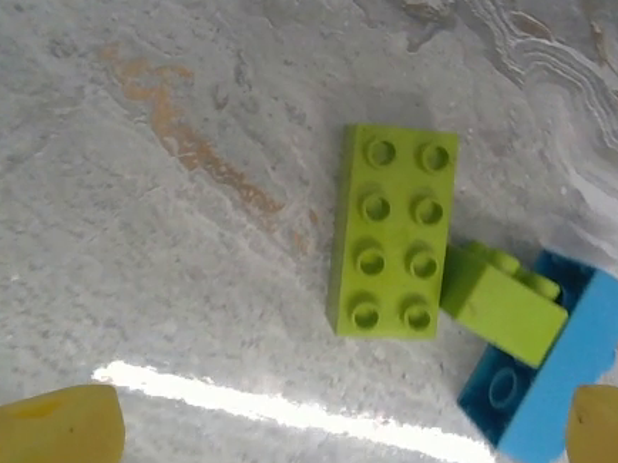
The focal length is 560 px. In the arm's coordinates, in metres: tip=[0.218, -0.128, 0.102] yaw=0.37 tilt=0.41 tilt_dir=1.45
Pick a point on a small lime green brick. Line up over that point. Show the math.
Small lime green brick: at (504, 302)
Where the gripper would land: (286, 290)
Offset right in the image ≈ 0.060 m
Offset up in the image ≈ 0.000 m
Image right, in the arm's axes = (cos(yaw), sin(yaw)) = (cos(0.37), sin(0.37)) = (0.932, 0.362)
Image up, in the arm's axes = (-sin(yaw), cos(yaw)) = (-0.362, 0.932)
Move = offset right × image right + offset up × image up = 0.060 × (0.932, 0.362) + 0.000 × (-0.362, 0.932) = (0.056, 0.022) m
Target = tip + move = (0.218, -0.128) + (0.056, 0.022) = (0.274, -0.106) m
Length of the move = √(0.056² + 0.022²) = 0.060 m
Lined up already (within 0.02 m)? 0.060 ≥ 0.02, so no
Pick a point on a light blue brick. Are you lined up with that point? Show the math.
Light blue brick: at (550, 365)
Where the gripper would land: (286, 290)
Offset right in the image ≈ 0.076 m
Offset up in the image ≈ -0.020 m
Image right, in the arm's axes = (cos(yaw), sin(yaw)) = (cos(0.37), sin(0.37)) = (0.932, 0.362)
Image up, in the arm's axes = (-sin(yaw), cos(yaw)) = (-0.362, 0.932)
Move = offset right × image right + offset up × image up = 0.076 × (0.932, 0.362) + (-0.020) × (-0.362, 0.932) = (0.078, 0.009) m
Target = tip + move = (0.218, -0.128) + (0.078, 0.009) = (0.296, -0.119) m
Length of the move = √(0.078² + 0.009²) = 0.079 m
Lined up (within 0.02 m)? 0.079 ≥ 0.02, so no
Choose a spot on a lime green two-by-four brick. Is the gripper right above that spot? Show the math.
Lime green two-by-four brick: at (393, 231)
Where the gripper would land: (286, 290)
Offset right in the image ≈ 0.029 m
Offset up in the image ≈ 0.021 m
Image right, in the arm's axes = (cos(yaw), sin(yaw)) = (cos(0.37), sin(0.37)) = (0.932, 0.362)
Image up, in the arm's axes = (-sin(yaw), cos(yaw)) = (-0.362, 0.932)
Move = offset right × image right + offset up × image up = 0.029 × (0.932, 0.362) + 0.021 × (-0.362, 0.932) = (0.019, 0.030) m
Target = tip + move = (0.218, -0.128) + (0.019, 0.030) = (0.237, -0.098) m
Length of the move = √(0.019² + 0.030²) = 0.036 m
Lined up (within 0.02 m)? 0.036 ≥ 0.02, so no
